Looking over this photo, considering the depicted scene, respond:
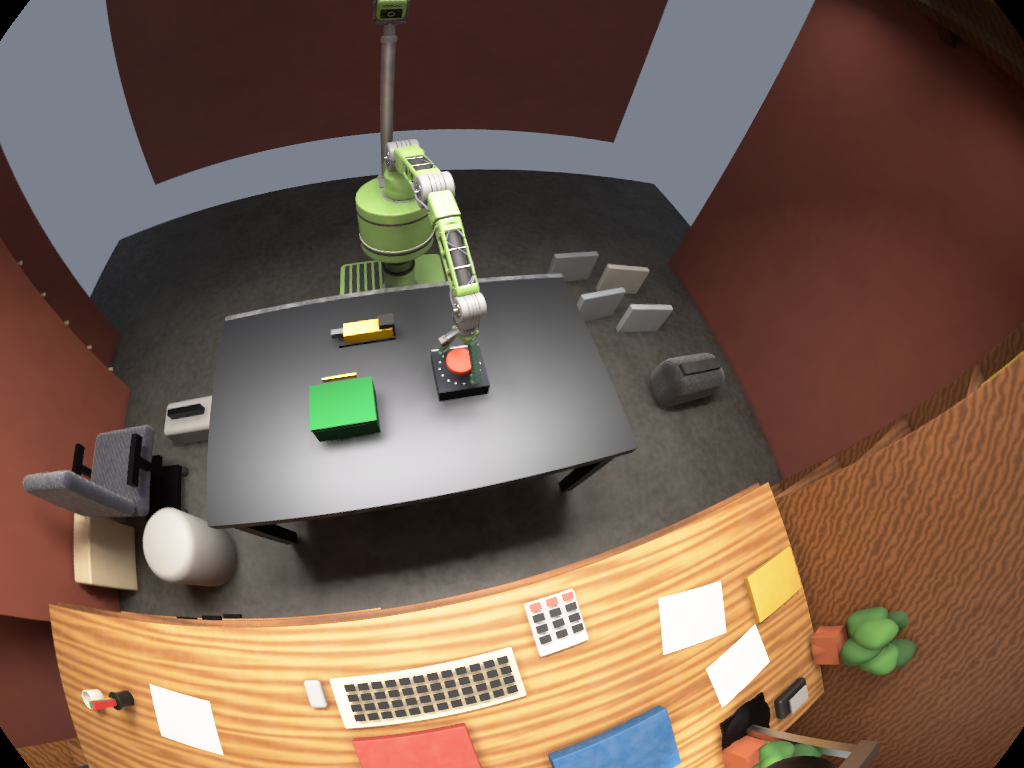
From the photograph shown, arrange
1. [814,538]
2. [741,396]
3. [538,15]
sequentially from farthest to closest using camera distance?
[538,15], [741,396], [814,538]

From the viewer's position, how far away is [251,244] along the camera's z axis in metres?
2.525

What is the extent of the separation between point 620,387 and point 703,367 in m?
0.588

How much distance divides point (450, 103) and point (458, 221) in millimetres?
4190

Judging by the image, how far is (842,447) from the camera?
1.789 meters

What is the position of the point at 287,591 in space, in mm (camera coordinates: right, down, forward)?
(-1150, 1063, 1453)

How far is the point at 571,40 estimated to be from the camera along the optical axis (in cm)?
318.5

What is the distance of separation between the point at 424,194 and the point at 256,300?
6.934 ft

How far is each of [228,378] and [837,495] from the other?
8.225 ft

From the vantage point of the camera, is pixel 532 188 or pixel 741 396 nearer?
pixel 741 396

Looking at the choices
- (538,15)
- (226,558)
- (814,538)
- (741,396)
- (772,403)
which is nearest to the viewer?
(814,538)

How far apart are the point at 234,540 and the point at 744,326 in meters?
3.775

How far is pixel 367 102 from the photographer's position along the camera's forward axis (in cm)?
336.3

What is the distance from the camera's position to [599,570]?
111.5cm

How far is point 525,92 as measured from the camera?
379.9 cm

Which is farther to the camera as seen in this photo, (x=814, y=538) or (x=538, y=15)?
(x=538, y=15)

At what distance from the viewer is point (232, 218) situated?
2659 mm

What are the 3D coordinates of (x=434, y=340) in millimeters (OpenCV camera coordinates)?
(-302, -170, 1422)

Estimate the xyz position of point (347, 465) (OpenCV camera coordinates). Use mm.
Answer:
(-541, 268, 1121)

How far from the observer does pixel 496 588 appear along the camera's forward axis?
1.088 meters

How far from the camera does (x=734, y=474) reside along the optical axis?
7.424ft

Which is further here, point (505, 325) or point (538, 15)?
point (538, 15)

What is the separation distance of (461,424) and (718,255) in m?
2.664
